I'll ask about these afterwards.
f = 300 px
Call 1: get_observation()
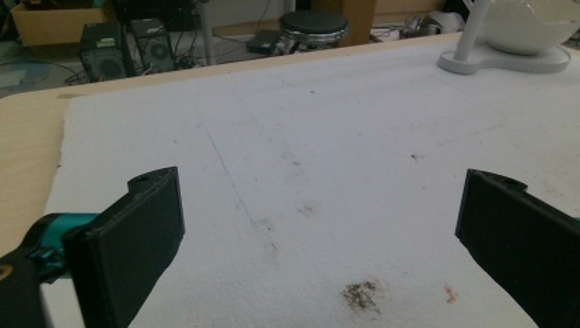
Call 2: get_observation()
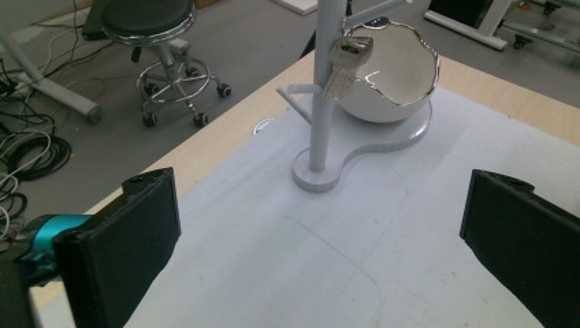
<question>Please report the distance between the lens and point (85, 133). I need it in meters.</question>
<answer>~1.27 m</answer>
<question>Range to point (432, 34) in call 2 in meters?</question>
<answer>~1.74 m</answer>
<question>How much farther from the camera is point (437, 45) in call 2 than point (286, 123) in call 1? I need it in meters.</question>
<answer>1.34 m</answer>
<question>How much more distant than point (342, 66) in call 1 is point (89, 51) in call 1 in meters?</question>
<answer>~0.80 m</answer>
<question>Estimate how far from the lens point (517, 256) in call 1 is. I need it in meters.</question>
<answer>~0.07 m</answer>
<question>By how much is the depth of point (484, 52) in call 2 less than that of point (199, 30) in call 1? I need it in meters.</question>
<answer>0.70 m</answer>
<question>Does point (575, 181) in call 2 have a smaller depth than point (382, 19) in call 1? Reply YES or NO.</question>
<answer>YES</answer>
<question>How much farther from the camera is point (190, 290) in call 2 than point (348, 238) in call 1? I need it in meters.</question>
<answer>0.07 m</answer>
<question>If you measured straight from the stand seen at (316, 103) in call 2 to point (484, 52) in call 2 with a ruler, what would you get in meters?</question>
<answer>~1.81 m</answer>
